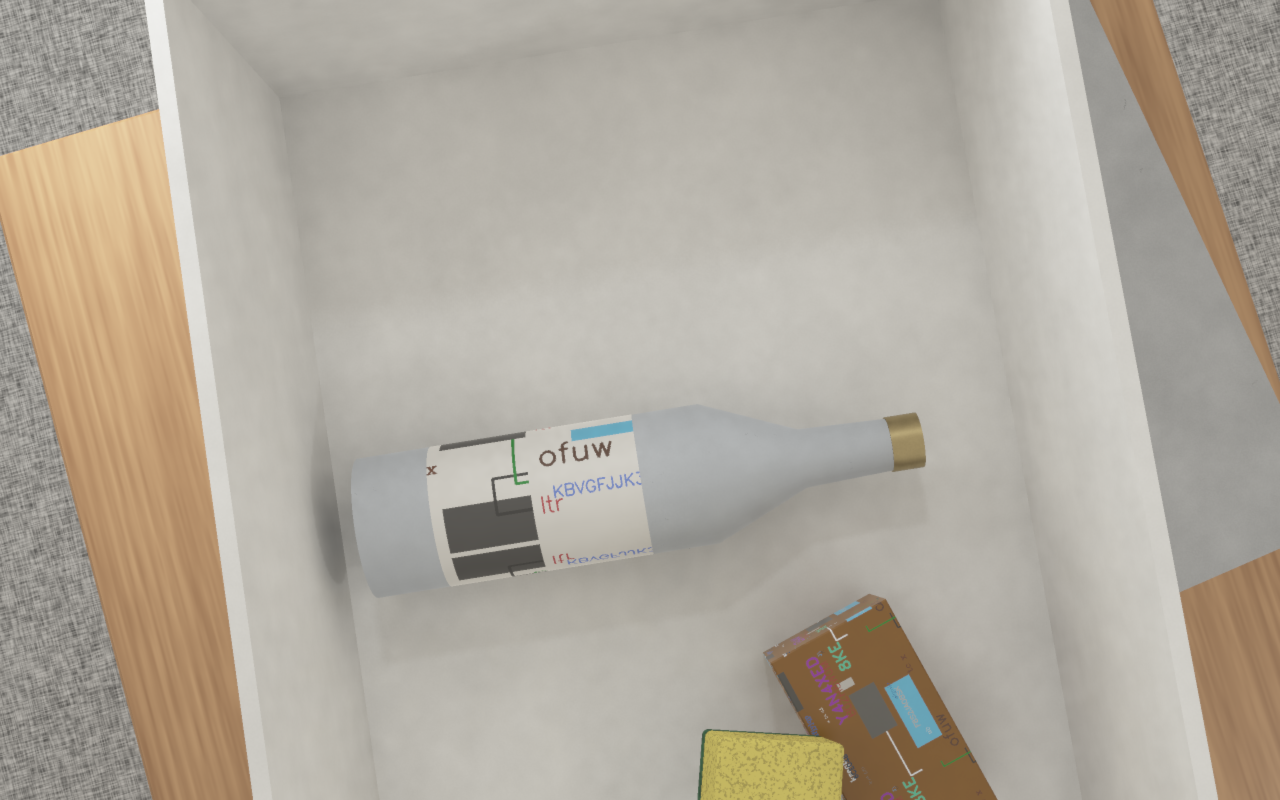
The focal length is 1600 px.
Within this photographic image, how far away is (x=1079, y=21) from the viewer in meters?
0.918

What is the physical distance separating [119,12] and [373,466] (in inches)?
36.19

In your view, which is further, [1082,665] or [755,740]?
[1082,665]

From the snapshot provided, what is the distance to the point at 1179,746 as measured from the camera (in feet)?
2.234

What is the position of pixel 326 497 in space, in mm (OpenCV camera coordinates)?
(-172, 54, 876)

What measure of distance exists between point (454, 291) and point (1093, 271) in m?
0.372

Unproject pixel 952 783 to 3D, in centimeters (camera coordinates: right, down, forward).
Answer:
(15.9, 19.5, 81.1)

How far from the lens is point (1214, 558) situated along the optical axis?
0.891m

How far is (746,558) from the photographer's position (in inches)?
35.20

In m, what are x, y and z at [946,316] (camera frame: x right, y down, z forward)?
(0.173, -0.047, 0.903)

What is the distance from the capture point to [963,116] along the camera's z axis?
2.955 feet

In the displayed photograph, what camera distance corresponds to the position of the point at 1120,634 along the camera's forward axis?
0.746m

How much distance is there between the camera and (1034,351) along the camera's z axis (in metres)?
0.824

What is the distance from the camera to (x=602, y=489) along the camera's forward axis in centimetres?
82.3

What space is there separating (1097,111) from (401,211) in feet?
1.321

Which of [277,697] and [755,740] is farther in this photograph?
[755,740]

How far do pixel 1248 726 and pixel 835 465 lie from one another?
10.93 inches

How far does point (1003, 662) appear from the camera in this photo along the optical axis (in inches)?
34.89

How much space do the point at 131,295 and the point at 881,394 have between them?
43.3 cm

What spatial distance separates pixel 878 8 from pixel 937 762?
42.4 centimetres

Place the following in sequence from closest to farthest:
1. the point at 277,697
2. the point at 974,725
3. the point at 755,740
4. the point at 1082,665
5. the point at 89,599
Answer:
1. the point at 277,697
2. the point at 755,740
3. the point at 1082,665
4. the point at 974,725
5. the point at 89,599

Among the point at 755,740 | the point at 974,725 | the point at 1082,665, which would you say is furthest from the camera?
the point at 974,725
